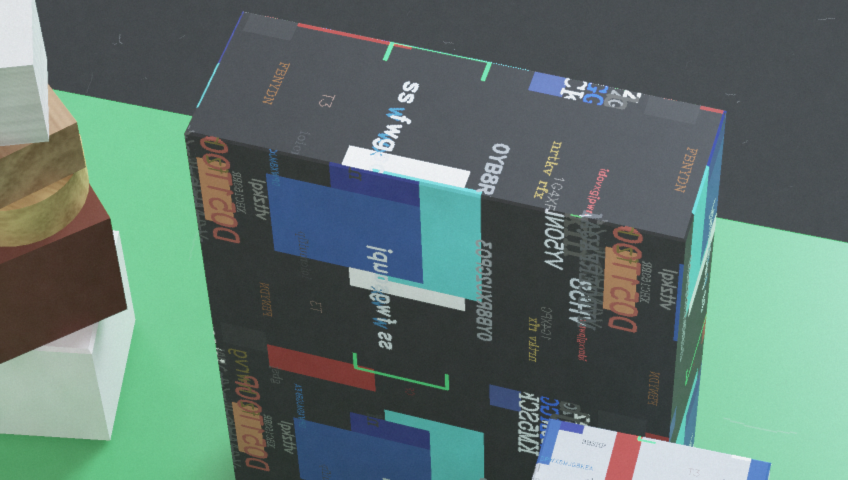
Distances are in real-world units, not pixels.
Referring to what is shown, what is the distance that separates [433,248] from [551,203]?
0.164 feet

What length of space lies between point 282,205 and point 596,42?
1.174 meters

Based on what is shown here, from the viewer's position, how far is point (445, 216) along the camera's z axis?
0.828m

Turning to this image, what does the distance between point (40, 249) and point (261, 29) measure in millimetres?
137

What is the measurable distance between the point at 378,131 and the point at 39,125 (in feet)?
0.459

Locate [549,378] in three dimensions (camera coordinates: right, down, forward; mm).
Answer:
(43, 47, 879)

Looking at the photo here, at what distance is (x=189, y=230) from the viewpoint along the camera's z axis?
109.3 cm

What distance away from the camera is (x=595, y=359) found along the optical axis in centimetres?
86.3

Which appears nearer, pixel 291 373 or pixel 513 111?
pixel 513 111

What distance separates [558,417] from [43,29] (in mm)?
1203

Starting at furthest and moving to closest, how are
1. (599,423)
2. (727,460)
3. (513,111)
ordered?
(599,423) → (513,111) → (727,460)

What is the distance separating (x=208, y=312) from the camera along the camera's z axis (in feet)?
3.495

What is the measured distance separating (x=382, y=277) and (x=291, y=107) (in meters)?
0.067

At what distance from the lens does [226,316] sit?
0.909 meters

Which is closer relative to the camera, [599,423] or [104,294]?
[599,423]

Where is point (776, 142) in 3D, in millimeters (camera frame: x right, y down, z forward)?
(264, -73, 1932)

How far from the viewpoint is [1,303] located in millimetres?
952

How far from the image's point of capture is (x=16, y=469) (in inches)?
40.11

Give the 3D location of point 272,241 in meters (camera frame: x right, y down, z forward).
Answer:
(-0.051, 0.001, 0.867)

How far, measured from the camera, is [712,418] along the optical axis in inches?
40.37

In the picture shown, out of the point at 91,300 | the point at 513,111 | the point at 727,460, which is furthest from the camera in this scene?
the point at 91,300

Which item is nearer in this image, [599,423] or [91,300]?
[599,423]

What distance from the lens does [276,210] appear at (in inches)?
33.58
